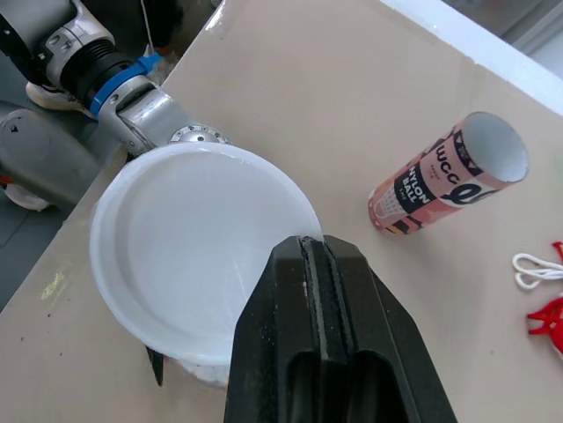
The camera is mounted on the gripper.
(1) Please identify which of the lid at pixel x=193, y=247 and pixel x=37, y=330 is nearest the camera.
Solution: The lid at pixel x=193, y=247.
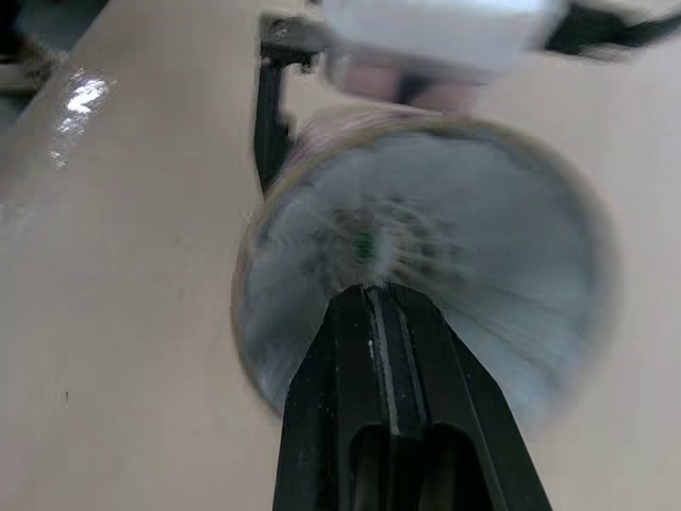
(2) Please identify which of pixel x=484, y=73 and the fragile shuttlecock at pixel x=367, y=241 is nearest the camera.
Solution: Pixel x=484, y=73.
